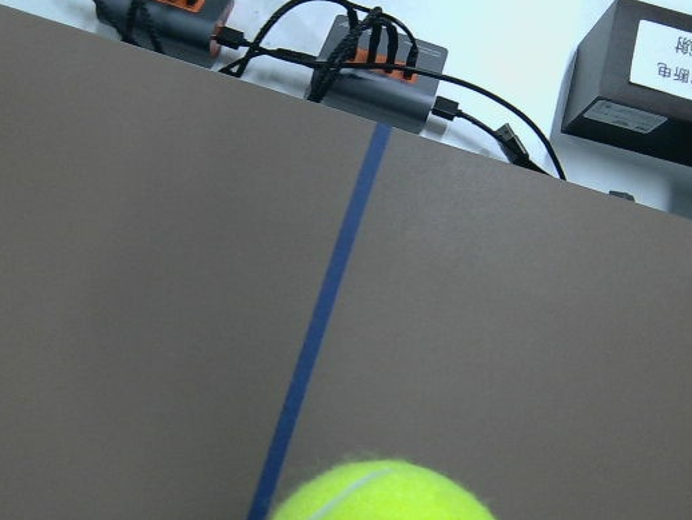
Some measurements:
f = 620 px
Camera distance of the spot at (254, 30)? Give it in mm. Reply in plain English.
Relative to the camera, the spot at (254, 30) sits at a depth of 493 mm.
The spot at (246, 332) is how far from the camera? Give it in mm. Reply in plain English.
From the lens, the spot at (246, 332) is about 359 mm away.
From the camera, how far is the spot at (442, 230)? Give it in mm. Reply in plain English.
The spot at (442, 230) sits 373 mm from the camera.
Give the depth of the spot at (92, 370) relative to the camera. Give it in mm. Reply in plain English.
The camera is separated from the spot at (92, 370) by 353 mm.
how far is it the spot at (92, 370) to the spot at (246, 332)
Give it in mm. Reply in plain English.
From the spot at (92, 370) to the spot at (246, 332) it is 91 mm.
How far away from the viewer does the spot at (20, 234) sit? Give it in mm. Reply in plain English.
Judging by eye, the spot at (20, 234) is 363 mm from the camera.
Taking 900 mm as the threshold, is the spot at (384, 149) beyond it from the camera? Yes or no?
No
